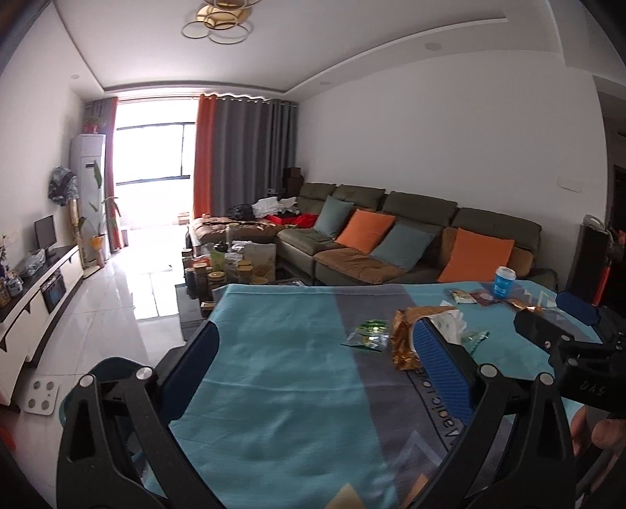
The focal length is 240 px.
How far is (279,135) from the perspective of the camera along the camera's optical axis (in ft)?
12.13

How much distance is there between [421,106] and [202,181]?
3.10m

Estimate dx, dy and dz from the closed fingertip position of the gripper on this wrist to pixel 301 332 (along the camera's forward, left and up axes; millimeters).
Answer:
(233, 22, -89)

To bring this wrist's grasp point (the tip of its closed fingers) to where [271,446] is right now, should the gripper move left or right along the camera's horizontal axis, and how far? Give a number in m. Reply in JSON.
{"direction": "left", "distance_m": 0.043}

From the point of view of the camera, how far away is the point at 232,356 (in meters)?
0.29

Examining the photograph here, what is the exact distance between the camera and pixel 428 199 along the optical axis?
1845mm

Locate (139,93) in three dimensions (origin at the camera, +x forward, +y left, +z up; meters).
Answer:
(2.174, 2.566, 2.307)

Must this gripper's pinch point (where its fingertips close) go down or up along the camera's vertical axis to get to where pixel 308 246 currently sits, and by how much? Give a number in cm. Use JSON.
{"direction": "up", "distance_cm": 9.2}

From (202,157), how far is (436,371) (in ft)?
12.59

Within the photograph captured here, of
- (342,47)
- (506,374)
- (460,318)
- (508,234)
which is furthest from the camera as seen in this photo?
(342,47)

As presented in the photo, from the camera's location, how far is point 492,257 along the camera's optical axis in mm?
1187

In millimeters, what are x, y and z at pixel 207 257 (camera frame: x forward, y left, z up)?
(1342, 648, -25)

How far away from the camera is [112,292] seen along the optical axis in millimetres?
1711

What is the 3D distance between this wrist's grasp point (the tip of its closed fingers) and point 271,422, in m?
0.16

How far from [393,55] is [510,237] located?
6.796 ft

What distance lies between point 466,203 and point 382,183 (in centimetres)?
99.0

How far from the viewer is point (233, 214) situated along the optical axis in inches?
118.12

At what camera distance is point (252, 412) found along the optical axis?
0.691 feet

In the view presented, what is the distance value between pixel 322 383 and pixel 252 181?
3.81 metres

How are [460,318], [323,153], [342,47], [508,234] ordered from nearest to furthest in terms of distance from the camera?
[460,318] < [508,234] < [342,47] < [323,153]

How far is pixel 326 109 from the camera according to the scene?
311.2 cm

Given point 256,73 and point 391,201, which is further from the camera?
point 256,73

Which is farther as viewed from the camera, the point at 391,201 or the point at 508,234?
the point at 391,201

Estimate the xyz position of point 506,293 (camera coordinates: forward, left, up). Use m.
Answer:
(0.477, -0.496, -0.104)

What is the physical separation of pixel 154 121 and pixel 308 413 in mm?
4344

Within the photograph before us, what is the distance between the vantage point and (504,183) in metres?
1.36

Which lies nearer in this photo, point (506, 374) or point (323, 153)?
point (506, 374)
